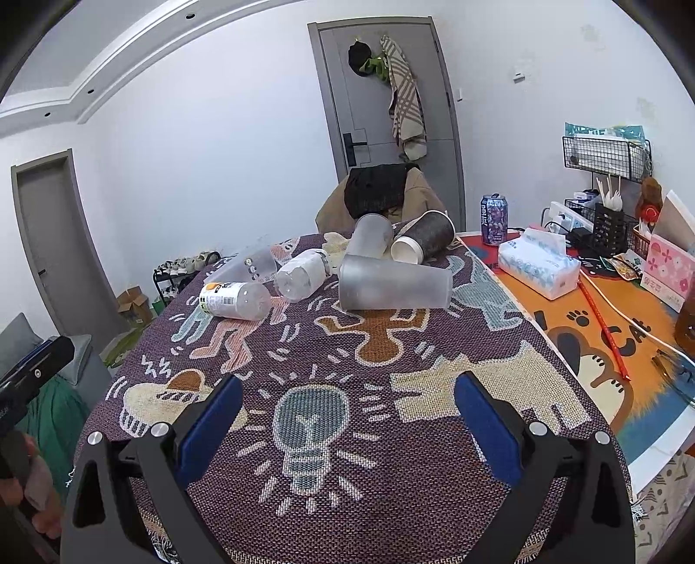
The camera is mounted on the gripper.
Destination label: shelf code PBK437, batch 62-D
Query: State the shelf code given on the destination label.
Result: The shelf code is PBK437.
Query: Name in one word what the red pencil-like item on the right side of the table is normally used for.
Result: Writing
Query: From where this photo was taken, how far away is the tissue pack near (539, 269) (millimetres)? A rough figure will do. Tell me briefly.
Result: Approximately 339 millimetres.
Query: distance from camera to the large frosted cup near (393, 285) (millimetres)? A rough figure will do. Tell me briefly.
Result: Estimated at 358 millimetres.
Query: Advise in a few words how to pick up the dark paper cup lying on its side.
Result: Grip gently to avoid crushing it.
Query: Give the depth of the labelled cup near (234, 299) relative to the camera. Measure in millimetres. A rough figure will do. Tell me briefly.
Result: Roughly 397 millimetres from the viewpoint.
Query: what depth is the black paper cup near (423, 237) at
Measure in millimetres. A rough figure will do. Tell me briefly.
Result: I'd say 478 millimetres.
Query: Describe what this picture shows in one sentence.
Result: A gripper with two blue-padded jaws faces a table covered with a patterned cloth, where several empty cups and bottles lie on their sides in a white-walled room.
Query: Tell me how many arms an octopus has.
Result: An octopus has eight arms.
